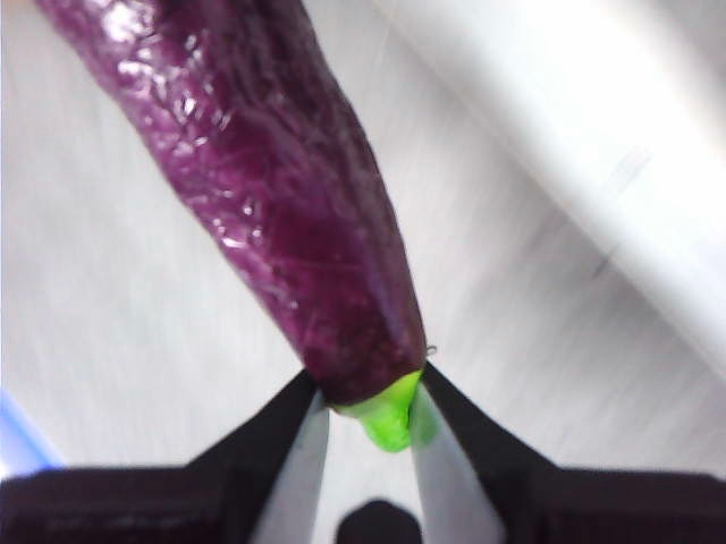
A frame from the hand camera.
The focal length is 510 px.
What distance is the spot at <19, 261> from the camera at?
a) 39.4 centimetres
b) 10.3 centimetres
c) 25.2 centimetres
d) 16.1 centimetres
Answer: c) 25.2 centimetres
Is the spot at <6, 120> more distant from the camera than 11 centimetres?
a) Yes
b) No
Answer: a) Yes
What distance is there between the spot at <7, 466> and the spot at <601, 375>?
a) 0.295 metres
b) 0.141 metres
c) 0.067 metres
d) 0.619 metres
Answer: a) 0.295 metres
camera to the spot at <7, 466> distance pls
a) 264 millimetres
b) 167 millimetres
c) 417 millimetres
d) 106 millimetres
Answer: a) 264 millimetres
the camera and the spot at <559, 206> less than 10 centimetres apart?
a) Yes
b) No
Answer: b) No
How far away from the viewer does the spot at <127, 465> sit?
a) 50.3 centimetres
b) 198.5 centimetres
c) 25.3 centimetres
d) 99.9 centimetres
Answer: c) 25.3 centimetres
